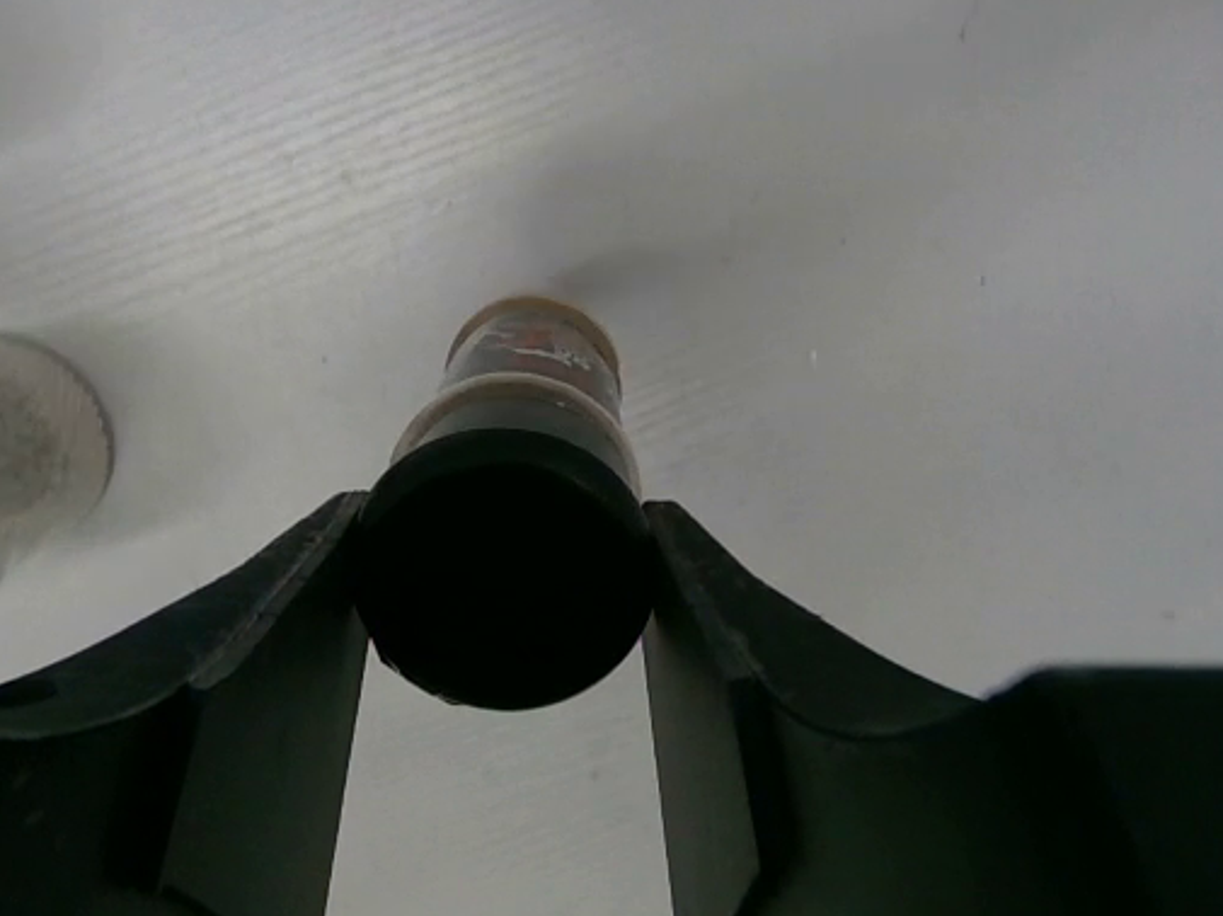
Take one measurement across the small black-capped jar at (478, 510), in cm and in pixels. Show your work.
Actual size ≈ 3.6 cm
Endpoints: (361, 531), (637, 483)
Size in the image = sqrt((637 - 361)^2 + (531 - 483)^2) = 280 px
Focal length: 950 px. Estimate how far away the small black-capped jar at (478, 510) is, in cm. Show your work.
Depth = focal length * actual size / size in the image = 950 * 3.6 / 280 = 12.2 cm
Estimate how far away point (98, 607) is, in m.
0.29
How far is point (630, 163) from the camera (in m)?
0.27
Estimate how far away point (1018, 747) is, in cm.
4.0
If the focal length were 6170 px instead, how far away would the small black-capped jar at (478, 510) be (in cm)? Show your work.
Depth = focal length * actual size / size in the image = 6170 * 3.6 / 280 = 79.3 cm
